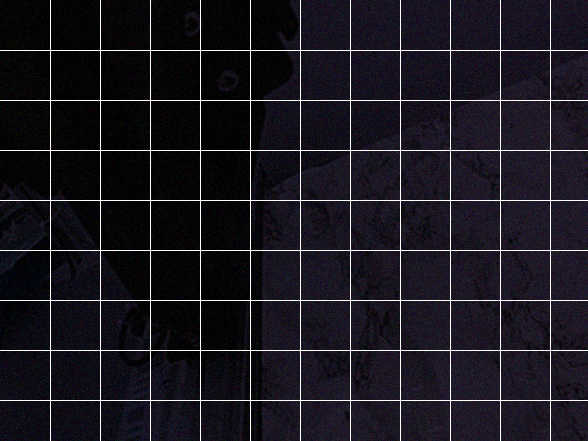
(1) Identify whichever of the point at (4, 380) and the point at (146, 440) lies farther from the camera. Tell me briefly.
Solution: It would be the point at (4, 380).
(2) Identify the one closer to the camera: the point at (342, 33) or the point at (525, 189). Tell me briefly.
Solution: The point at (525, 189), I think.
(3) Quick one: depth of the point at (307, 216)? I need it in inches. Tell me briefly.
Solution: It's roughly 23.0 inches from the lens.
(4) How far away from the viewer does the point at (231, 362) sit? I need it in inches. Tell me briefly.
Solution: I'd estimate 18.2 inches.
